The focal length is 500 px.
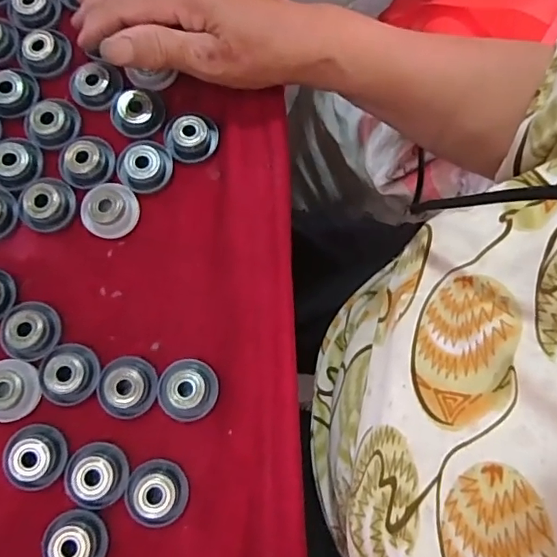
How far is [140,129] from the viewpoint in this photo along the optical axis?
1.037 ft

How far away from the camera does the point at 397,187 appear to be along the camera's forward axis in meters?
0.578

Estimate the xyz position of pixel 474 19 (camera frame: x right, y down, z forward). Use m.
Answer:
(0.175, -0.232, 0.437)

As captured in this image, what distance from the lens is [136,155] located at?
30.7 centimetres

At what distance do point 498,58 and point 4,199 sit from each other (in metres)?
0.329

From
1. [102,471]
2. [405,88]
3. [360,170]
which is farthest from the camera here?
[360,170]

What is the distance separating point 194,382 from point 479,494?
15.5 centimetres

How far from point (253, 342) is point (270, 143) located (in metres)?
0.127

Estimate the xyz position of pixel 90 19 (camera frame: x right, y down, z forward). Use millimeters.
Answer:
(-108, -149, 287)

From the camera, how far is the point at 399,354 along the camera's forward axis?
0.881ft

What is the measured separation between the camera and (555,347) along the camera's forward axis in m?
0.203

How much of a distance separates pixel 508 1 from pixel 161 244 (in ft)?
1.153

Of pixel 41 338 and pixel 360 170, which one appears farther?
pixel 360 170

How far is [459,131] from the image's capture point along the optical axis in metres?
0.331

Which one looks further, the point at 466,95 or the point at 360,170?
the point at 360,170

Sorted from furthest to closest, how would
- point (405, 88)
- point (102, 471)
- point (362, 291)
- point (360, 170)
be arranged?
point (360, 170)
point (362, 291)
point (405, 88)
point (102, 471)

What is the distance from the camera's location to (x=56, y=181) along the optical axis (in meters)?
0.310

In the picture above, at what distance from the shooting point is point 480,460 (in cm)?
20.5

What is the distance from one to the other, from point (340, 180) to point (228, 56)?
0.429m

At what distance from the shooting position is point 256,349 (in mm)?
296

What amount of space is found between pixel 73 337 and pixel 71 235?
6.3cm

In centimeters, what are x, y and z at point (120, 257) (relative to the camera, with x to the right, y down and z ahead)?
(-9.6, -1.3, 30.8)
